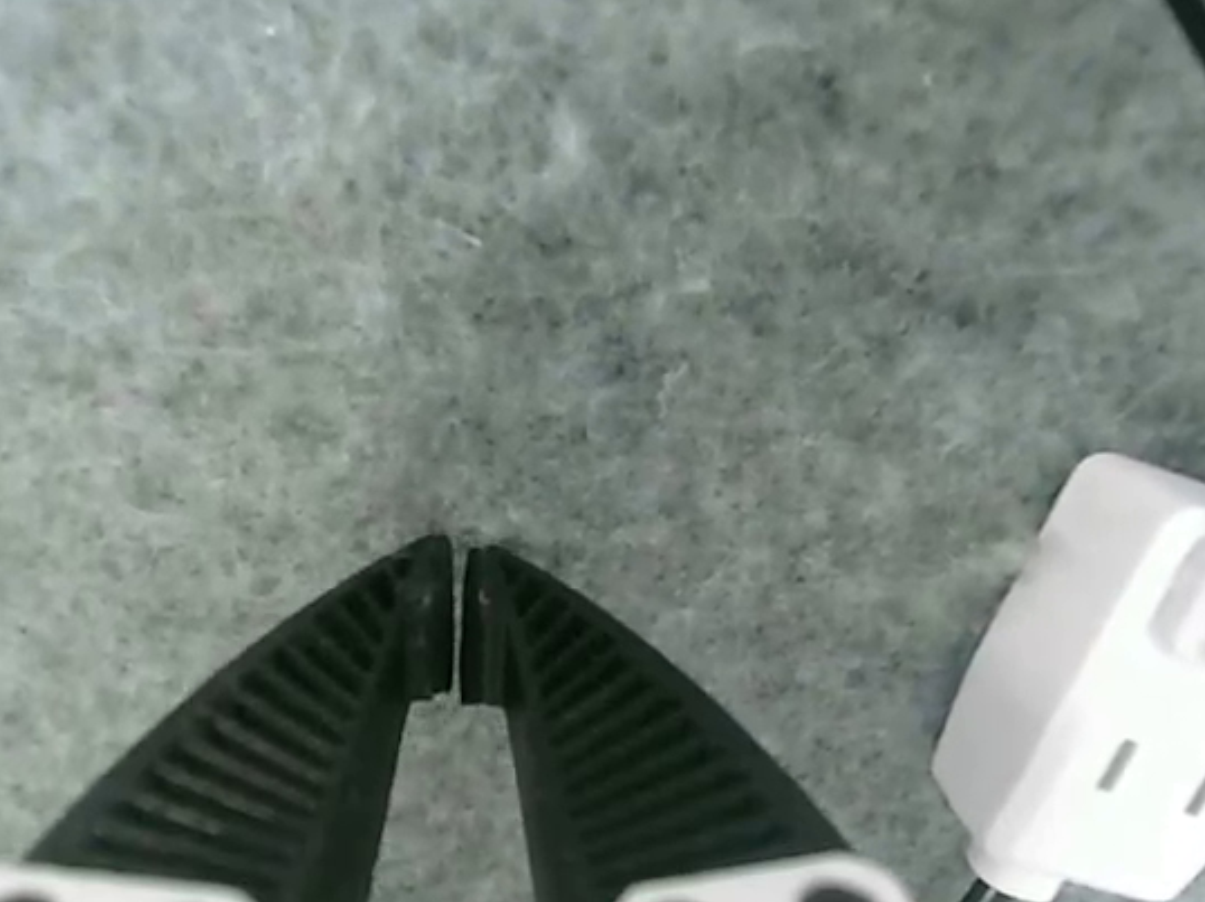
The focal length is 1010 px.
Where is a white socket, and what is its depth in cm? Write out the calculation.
Location: (1109, 690)
Endpoints: (1081, 464), (1081, 885)
Span in the image = 885 − 464 = 421 px
Physical span ≈ 5.0 cm
Depth = focal length × physical span ÷ span in the image = 1010 × 5.0 ÷ 421 = 12.0 cm
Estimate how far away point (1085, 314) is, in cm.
12.1
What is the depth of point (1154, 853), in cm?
12.0
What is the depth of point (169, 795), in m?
0.086
